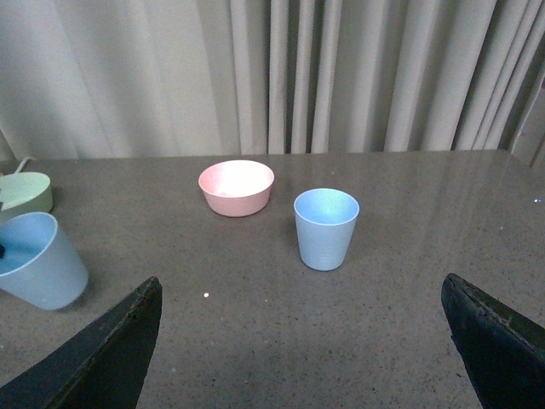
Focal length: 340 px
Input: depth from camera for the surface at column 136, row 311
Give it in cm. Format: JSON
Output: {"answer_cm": 8}
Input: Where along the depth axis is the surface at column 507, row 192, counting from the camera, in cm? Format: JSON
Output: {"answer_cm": 59}
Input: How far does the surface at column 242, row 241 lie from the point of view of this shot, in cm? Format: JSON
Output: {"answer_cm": 48}
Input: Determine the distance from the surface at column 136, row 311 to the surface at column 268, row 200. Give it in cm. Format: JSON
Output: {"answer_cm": 49}
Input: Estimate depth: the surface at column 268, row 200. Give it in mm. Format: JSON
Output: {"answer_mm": 571}
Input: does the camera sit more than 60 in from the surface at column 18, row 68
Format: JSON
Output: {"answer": false}
